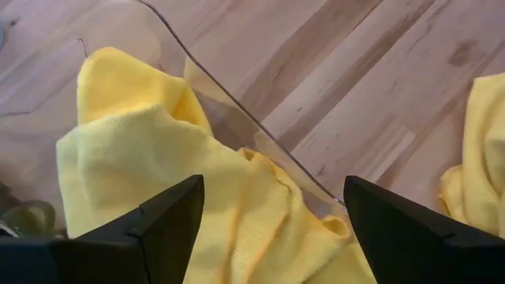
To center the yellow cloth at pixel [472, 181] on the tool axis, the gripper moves 21.3 centimeters right and 6.9 centimeters down.
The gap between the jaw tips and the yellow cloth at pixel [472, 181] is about 26.2 centimeters.
